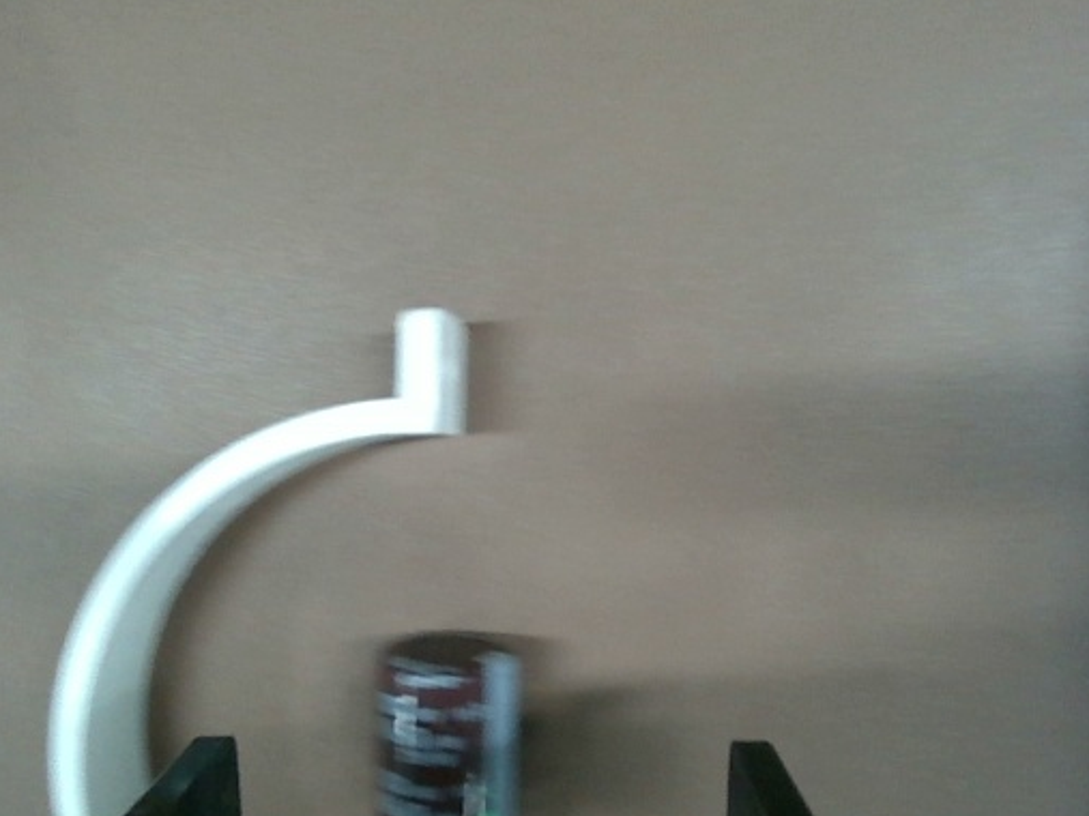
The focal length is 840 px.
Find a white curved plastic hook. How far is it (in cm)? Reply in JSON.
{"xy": [205, 514], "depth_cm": 17.9}
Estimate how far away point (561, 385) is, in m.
0.19
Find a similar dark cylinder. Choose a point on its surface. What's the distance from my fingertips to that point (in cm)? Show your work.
Where the fingertips would meet: at (482, 785), depth ≈ 16.4 cm
Similar dark cylinder: at (449, 759), depth ≈ 16.9 cm
Ahead = object depth - fingertip depth = 16.9 - 16.4 = 0.5 cm
Right of the fingertips ≈ -0.7 cm
Down from the fingertips ≈ -0.4 cm
Distance = √(ahead² + right² + down²) = √(0.5² + (-0.7)² + (-0.4)²) = 0.9 cm
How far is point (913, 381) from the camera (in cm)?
18.0
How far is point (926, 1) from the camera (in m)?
0.17
